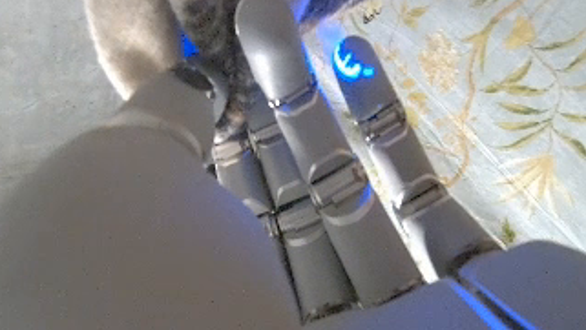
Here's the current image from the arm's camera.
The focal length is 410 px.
- the surface at 546,203 range from camera: 0.63 meters
- the surface at 581,41 → the surface at 546,203 length: 0.22 meters
- the surface at 546,124 distance to camera: 0.62 meters
- the surface at 530,150 distance to camera: 0.64 meters
